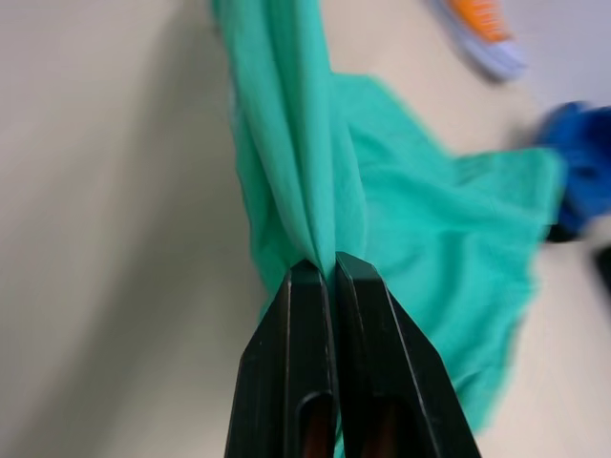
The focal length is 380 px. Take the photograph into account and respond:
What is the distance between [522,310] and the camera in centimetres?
28.6

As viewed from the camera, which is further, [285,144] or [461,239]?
[461,239]

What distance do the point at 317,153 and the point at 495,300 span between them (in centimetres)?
24.0

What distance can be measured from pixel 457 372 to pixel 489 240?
0.113 meters

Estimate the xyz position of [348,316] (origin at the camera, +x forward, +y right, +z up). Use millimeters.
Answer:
(71, 8, -17)

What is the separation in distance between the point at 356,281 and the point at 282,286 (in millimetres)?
15

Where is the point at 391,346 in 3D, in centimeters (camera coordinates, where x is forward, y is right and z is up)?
(6.3, 1.5, -2.1)

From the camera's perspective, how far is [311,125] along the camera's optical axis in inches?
3.66

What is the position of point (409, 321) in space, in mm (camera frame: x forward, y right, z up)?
(69, 19, -18)

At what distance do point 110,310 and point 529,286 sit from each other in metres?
0.300

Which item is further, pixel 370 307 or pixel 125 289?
pixel 125 289

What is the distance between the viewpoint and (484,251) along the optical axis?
11.29 inches

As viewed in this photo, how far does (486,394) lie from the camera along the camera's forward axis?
0.772ft

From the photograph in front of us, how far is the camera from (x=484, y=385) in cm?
23.8

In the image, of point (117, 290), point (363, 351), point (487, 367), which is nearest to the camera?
point (363, 351)

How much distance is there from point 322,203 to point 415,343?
0.038m

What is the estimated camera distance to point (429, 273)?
0.259 m

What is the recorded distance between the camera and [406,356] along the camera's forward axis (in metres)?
0.062

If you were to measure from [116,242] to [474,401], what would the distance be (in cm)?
22.7

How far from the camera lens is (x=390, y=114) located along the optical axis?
331 millimetres

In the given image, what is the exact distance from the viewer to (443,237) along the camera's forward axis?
0.922ft

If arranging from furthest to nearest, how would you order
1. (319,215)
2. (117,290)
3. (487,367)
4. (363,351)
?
(487,367)
(117,290)
(319,215)
(363,351)

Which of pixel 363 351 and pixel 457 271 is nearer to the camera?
pixel 363 351
